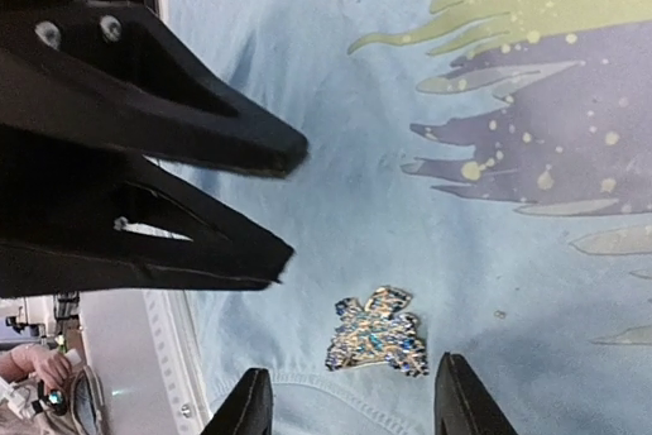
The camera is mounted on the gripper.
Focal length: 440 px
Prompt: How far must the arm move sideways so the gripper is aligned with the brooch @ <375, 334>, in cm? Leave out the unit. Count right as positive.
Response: 1.1

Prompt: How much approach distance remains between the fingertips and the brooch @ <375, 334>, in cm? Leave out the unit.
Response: 3.1

